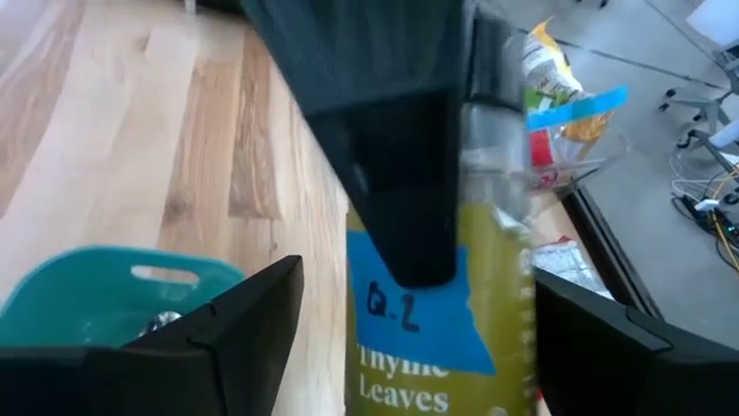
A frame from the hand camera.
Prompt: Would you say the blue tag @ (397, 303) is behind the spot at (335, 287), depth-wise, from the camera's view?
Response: no

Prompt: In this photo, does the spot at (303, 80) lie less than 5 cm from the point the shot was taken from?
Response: no

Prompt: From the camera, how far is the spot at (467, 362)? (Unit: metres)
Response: It's 0.069 m away.

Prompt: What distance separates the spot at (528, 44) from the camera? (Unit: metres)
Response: It's roughly 0.361 m from the lens.

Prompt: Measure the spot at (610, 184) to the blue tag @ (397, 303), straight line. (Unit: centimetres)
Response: The distance is about 264.3 cm.

